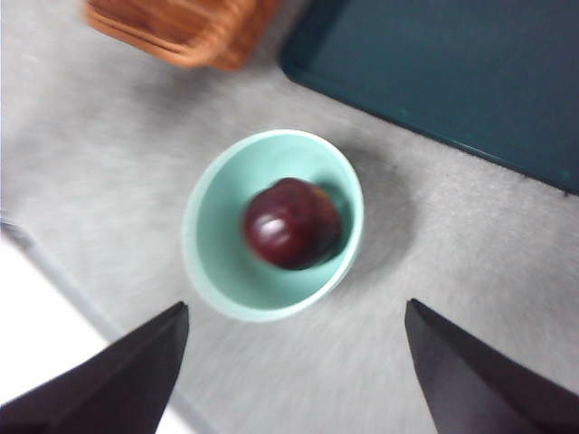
Determine whether the bowl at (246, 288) is positioned to the right of the gripper in the frame. Answer yes or no.
=> No.
Is the plum less than 25 cm away from the gripper tips or not? Answer yes or no.
=> Yes.
Along the direction of approach, how far does the bowl lie ahead of the tips in cm? Just the number.
=> 12.6
